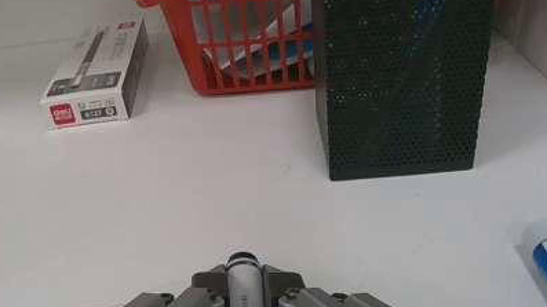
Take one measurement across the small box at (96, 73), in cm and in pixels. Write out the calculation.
Actual size ≈ 6.8 cm
Opposite edges: (51, 80), (141, 67)
Size in the image = √((141 - 51)² + (80 - 67)²) = 91 px
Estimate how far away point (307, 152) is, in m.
0.304
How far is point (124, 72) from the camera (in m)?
0.381
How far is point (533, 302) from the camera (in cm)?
19.9
